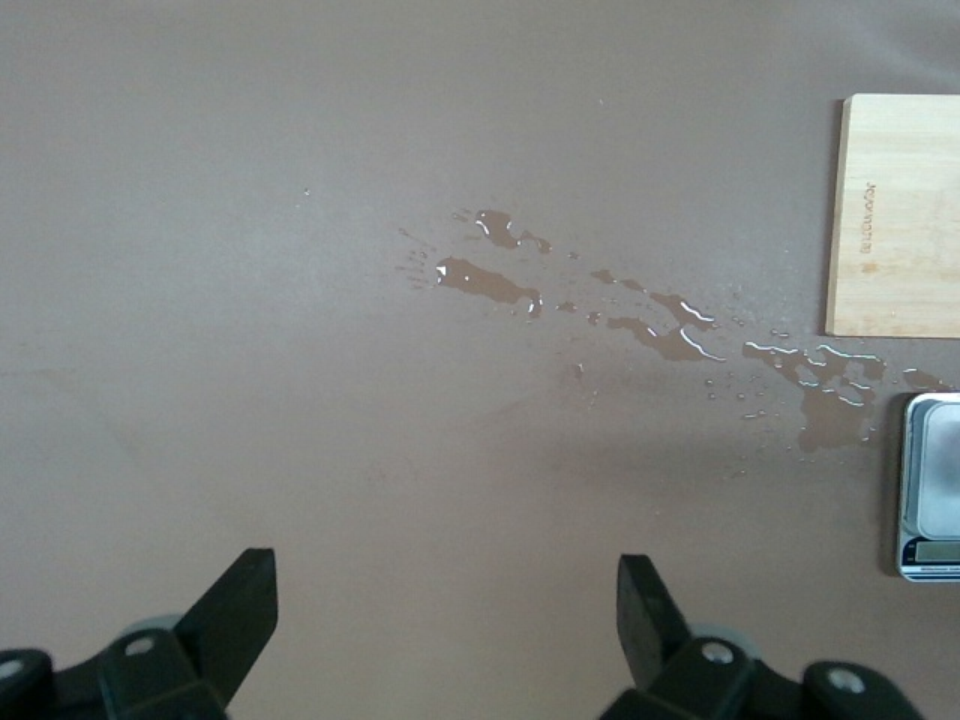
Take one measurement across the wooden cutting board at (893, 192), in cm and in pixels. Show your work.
Actual size ≈ 24.0 cm
Edges: (893, 95), (893, 335)
Apparent size = 335 − 95 = 240 px
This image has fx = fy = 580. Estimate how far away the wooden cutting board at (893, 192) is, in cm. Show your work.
Distance = focal length × actual size / apparent size = 580 × 24.0 / 240 = 58.0 cm
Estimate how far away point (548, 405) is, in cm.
62.1
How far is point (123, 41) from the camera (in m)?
0.59
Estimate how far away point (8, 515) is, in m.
0.64
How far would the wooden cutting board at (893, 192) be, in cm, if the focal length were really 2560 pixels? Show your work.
Distance = focal length × actual size / apparent size = 2560 × 24.0 / 240 = 256.0 cm
